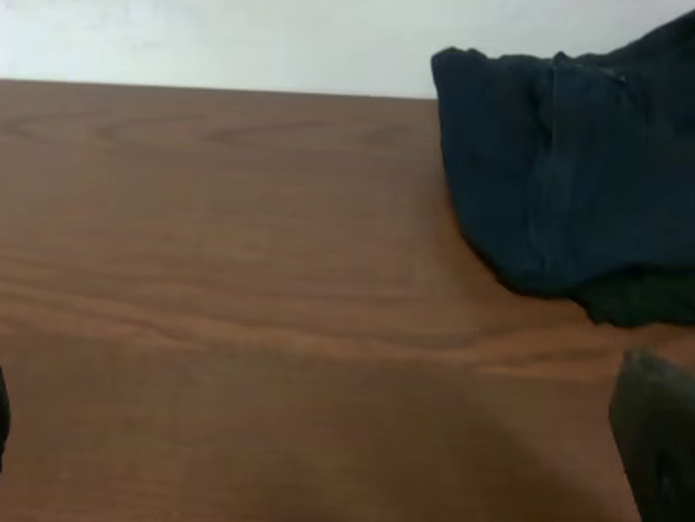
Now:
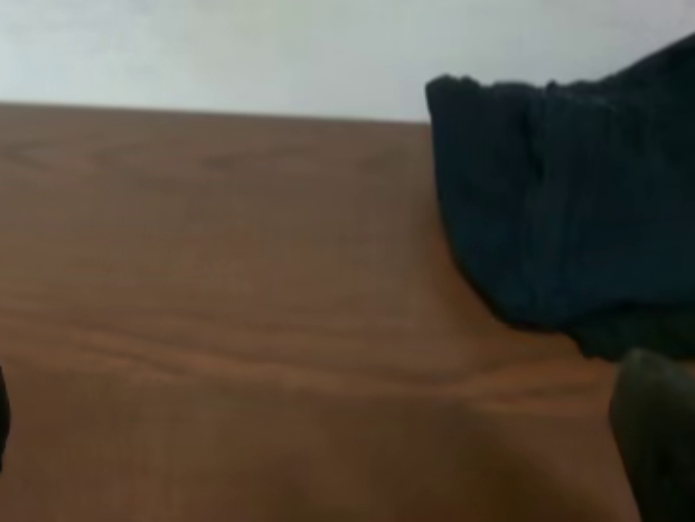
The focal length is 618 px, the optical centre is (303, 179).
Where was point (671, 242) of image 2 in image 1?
[682, 206]
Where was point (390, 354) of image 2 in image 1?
[396, 320]
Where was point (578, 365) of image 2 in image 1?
[586, 330]
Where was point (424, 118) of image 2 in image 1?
[431, 92]
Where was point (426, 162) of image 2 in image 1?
[433, 136]
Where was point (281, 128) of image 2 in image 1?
[286, 103]
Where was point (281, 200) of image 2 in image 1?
[287, 172]
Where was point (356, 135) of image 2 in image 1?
[361, 110]
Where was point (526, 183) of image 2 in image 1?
[534, 151]
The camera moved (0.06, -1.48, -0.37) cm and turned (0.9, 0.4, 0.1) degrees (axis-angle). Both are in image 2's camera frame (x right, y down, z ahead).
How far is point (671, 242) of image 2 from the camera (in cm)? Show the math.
Same point in image 1: (682, 206)
Lens distortion: small
Without the rotation = (682, 206) rotated by (-0.9, -0.4, -0.1) degrees = (676, 215)
Parallax in y = 215 - 242 = -27 px
Pixels from centre = 215 - 179 = 36 px
Depth = (focal length * move down - pixels from centre * move ahead) / parallax = (618 * (-1.48) - 36 * (-0.37)) / (-27) = (-914.64 - (-13.32)) / (-27) = -901.32 / (-27) = 33.4 cm
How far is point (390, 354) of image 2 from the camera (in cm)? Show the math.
Same point in image 1: (396, 320)
Lens distortion: small
Without the rotation = (396, 320) rotated by (-0.9, -0.4, -0.1) degrees = (392, 330)
Parallax in y = 330 - 354 = -24 px
Pixels from centre = 330 - 179 = 151 px
Depth = (focal length * move down - pixels from centre * move ahead) / parallax = (618 * (-1.48) - 151 * (-0.37)) / (-24) = (-914.64 - (-55.87)) / (-24) = -858.77 / (-24) = 35.8 cm
